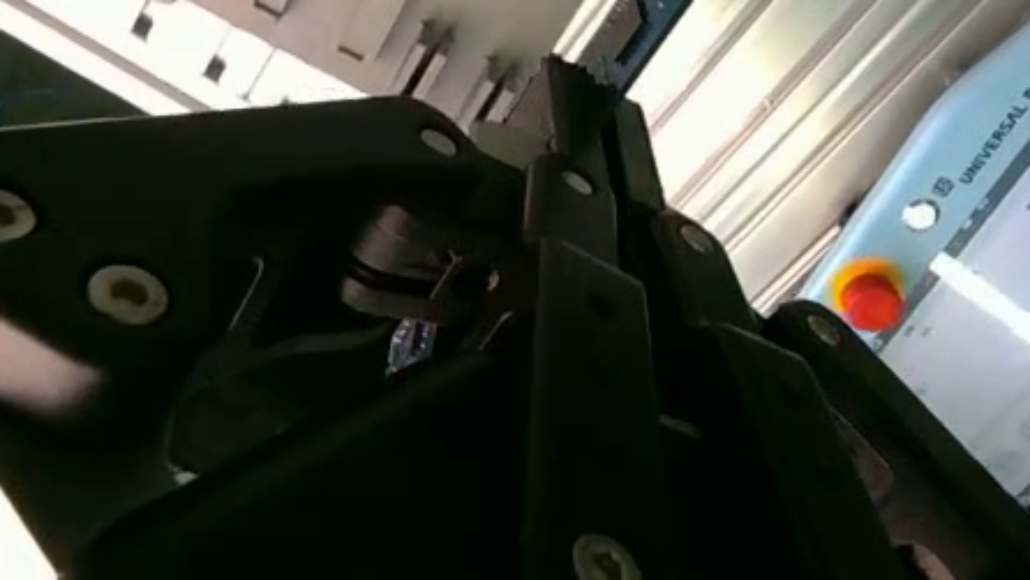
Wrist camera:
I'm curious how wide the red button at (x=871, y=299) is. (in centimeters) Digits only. 3.0
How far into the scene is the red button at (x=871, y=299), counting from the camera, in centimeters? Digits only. 45.0
